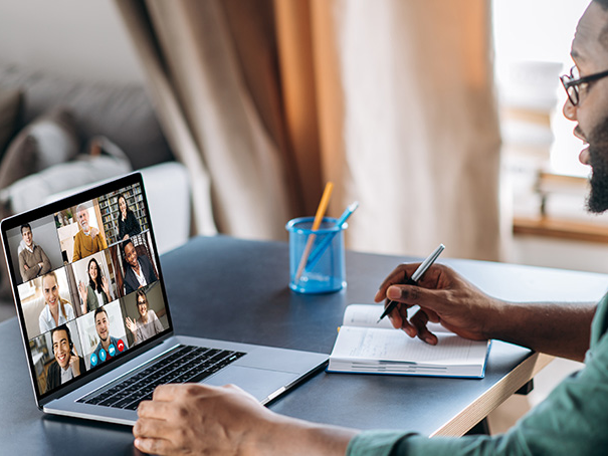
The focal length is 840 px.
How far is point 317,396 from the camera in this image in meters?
1.14

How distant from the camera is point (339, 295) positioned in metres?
1.52

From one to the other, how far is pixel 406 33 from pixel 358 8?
0.17 metres

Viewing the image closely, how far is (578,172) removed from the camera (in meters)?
2.72

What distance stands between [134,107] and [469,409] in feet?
6.90

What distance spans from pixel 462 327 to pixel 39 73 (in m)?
2.45

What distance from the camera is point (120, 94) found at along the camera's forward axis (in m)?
3.00

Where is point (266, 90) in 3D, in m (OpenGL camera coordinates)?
(-0.12, 0.45, -2.81)

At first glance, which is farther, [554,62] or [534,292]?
[554,62]

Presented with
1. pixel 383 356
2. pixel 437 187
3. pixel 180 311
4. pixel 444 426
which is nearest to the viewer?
pixel 444 426

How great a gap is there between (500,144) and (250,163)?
31.6 inches

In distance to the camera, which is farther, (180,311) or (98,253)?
(180,311)

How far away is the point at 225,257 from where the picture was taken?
1761 millimetres

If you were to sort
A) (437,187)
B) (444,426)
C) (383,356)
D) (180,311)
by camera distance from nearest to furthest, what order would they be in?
(444,426)
(383,356)
(180,311)
(437,187)

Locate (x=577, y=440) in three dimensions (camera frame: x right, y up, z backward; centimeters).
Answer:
(26, -21, -81)

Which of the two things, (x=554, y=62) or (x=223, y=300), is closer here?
(x=223, y=300)

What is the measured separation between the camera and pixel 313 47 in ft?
8.96

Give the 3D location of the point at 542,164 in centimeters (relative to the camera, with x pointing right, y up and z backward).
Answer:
(79, 21, -277)

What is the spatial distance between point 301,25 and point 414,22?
398 millimetres

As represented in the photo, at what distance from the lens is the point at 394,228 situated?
2.67 meters

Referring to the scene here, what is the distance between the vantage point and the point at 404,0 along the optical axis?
8.17ft

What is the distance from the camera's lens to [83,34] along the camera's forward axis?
3293 mm

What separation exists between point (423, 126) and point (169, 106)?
0.81 metres
